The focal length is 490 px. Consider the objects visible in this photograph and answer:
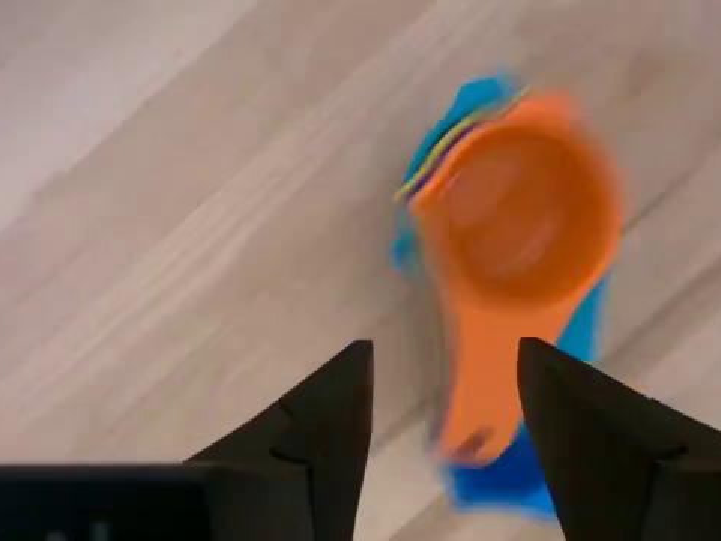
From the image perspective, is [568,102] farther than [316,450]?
Yes

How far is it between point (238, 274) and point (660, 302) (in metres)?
0.212

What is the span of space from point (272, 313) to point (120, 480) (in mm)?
198

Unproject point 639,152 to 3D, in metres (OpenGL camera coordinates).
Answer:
(0.136, 0.058, -0.225)

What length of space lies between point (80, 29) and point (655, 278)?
11.33 inches

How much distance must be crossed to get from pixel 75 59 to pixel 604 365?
284 millimetres

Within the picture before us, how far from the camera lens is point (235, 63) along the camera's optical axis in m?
0.216

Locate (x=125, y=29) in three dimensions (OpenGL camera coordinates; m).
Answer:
(-0.098, 0.101, -0.213)

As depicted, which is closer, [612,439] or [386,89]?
[612,439]

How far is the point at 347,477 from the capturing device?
0.250ft

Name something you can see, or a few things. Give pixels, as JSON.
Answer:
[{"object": "orange cup", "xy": [523, 226]}]

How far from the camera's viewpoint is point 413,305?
0.235 m

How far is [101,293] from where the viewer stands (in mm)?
230

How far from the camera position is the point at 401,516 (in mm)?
253

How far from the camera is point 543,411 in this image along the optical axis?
88 millimetres

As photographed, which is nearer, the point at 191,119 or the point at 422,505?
the point at 191,119

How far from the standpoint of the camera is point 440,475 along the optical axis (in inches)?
9.82

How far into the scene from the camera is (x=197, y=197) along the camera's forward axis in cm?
22.5
